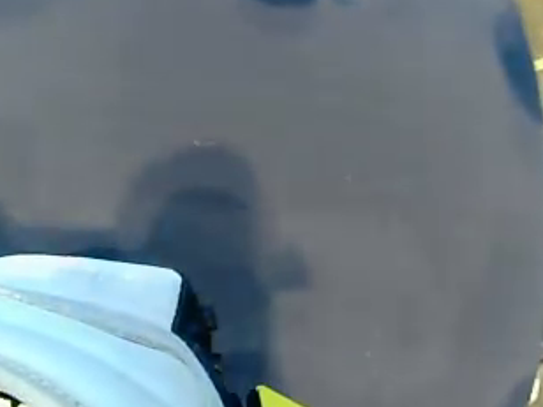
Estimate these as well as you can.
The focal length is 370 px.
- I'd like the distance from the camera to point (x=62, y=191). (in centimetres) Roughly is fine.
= 23
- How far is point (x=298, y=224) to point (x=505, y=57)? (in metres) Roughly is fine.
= 0.30
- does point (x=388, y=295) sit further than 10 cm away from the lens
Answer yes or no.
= Yes.
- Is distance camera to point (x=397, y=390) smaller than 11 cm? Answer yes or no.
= No.
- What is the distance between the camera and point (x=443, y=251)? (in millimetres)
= 283
